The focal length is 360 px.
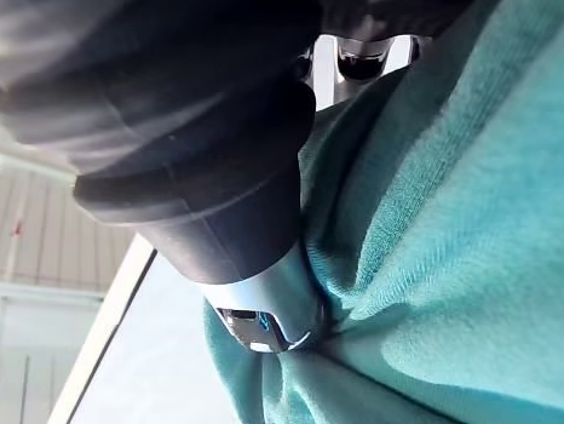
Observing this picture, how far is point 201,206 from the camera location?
67 millimetres

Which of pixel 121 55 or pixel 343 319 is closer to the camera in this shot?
pixel 121 55

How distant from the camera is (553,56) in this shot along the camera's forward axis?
45mm

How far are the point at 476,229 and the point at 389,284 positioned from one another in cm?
2.1

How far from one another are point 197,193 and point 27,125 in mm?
25

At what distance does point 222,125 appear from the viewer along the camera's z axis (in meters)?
0.058

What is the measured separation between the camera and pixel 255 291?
0.269ft

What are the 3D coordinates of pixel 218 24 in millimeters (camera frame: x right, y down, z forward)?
(-10, -29, 58)

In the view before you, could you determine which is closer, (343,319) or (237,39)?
(237,39)

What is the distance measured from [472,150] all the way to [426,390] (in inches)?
1.92

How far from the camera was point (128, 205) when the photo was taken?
0.064 metres

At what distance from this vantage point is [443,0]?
0.077 m

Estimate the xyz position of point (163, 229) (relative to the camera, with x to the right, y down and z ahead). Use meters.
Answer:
(-0.022, 0.003, 0.072)

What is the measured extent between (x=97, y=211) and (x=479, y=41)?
72 millimetres

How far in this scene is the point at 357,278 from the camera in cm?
7.8

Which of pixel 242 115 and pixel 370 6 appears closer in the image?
pixel 242 115

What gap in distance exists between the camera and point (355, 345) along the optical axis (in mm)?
82

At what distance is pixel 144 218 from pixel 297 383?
0.054 metres

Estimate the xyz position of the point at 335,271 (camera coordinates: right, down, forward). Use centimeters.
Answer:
(1.3, 1.4, 8.4)

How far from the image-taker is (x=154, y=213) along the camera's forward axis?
0.066 m
